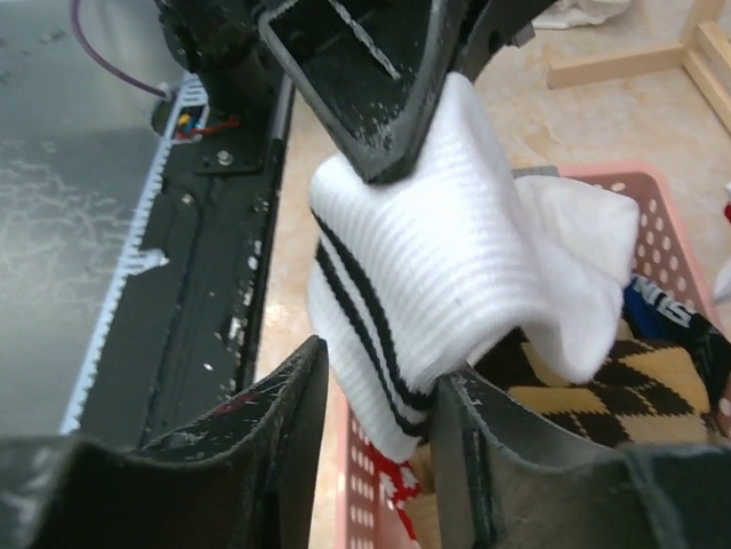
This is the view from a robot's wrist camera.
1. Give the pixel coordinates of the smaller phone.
There isn't a smaller phone in this view.
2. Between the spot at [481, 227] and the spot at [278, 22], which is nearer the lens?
The spot at [481, 227] is closer to the camera.
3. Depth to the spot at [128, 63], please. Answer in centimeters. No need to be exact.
It's roughly 60 cm from the lens.
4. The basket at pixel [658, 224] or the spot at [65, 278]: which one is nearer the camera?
The basket at pixel [658, 224], by the look of it.
